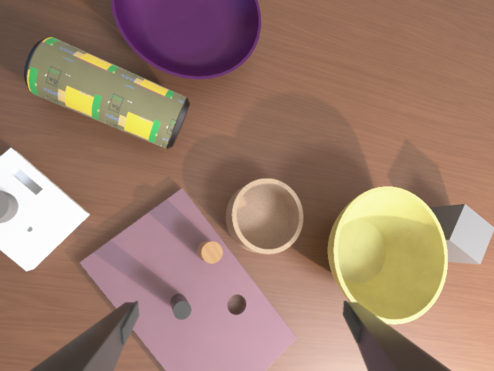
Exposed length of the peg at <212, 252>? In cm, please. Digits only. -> 2.8
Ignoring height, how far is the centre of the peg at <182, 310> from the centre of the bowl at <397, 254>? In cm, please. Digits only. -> 20.9
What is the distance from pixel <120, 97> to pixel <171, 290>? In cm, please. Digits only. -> 18.2
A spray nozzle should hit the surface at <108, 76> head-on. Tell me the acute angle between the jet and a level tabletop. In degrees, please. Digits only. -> 76
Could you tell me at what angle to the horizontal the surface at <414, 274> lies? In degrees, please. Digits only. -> 63
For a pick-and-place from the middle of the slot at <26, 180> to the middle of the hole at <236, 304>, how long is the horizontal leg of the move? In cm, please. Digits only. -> 22.2
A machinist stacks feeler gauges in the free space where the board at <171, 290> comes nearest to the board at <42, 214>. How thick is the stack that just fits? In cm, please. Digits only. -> 2.5
